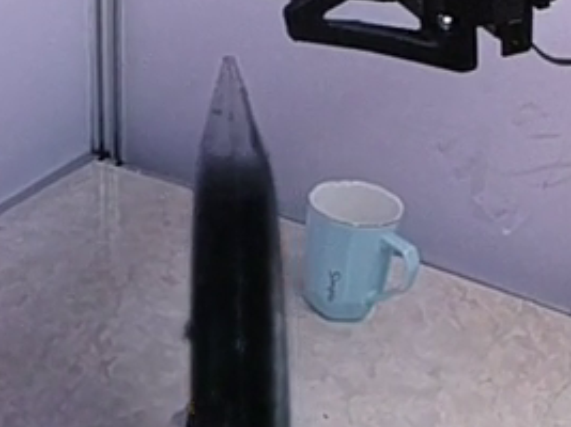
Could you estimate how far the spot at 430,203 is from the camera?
It's about 86.6 centimetres away.

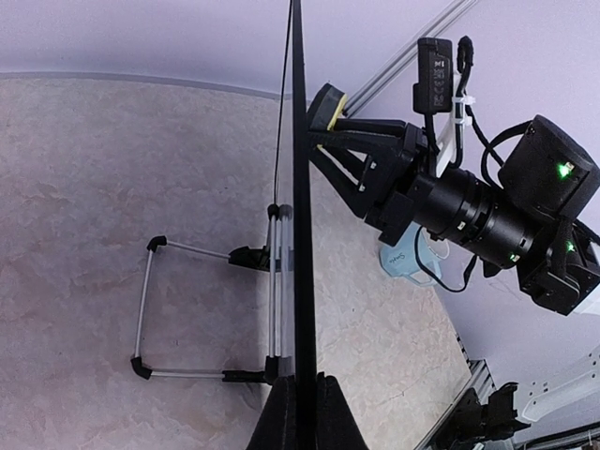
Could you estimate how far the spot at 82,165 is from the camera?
It's about 34.4 centimetres away.

